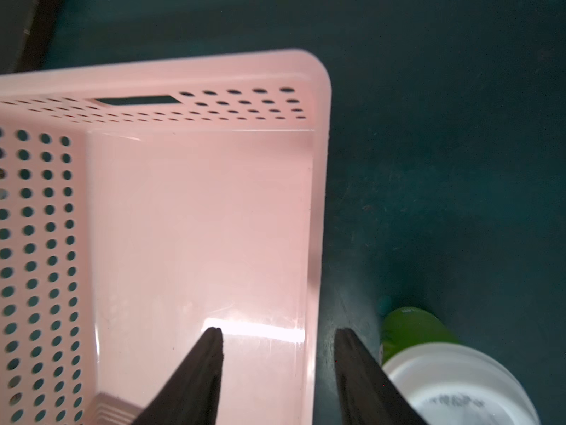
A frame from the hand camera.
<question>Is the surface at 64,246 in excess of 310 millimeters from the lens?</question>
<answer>No</answer>
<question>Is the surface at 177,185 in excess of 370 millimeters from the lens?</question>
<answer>No</answer>
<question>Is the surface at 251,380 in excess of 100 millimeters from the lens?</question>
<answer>Yes</answer>
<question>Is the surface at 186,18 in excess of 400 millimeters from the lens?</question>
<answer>No</answer>
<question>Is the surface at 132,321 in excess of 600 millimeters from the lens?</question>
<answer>No</answer>
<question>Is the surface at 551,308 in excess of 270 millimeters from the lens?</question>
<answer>No</answer>
